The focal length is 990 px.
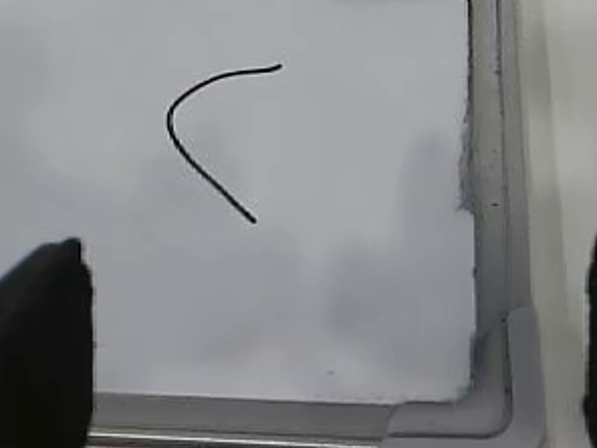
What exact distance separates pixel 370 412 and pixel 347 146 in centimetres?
9.3

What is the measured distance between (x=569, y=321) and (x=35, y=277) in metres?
0.236

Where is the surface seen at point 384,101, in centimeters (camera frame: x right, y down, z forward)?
(3.0, -4.3, 34.7)

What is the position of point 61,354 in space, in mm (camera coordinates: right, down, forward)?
(-25, 14, 111)

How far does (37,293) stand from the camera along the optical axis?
104 millimetres

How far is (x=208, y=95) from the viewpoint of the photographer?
0.358m

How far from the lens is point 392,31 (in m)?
0.362

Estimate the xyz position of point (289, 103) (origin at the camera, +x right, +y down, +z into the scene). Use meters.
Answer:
(-0.003, -0.043, 0.352)

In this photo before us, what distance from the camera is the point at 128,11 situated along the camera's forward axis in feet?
1.252

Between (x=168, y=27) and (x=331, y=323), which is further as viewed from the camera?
(x=168, y=27)

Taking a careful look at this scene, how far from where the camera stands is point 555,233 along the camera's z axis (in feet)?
1.069

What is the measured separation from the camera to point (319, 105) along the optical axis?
1.148 feet

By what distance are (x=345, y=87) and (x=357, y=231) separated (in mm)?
57

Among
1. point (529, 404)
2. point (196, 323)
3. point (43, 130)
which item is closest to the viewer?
point (529, 404)

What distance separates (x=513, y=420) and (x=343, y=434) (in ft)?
0.157

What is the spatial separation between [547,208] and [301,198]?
0.271 ft

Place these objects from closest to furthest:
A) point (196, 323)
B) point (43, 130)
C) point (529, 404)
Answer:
point (529, 404)
point (196, 323)
point (43, 130)

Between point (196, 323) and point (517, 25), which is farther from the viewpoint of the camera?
point (517, 25)

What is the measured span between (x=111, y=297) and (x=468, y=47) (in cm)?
15.3

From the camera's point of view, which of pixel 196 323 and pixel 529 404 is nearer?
pixel 529 404

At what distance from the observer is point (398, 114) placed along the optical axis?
0.344 meters

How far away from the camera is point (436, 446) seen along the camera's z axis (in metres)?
0.284

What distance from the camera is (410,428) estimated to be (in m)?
0.289
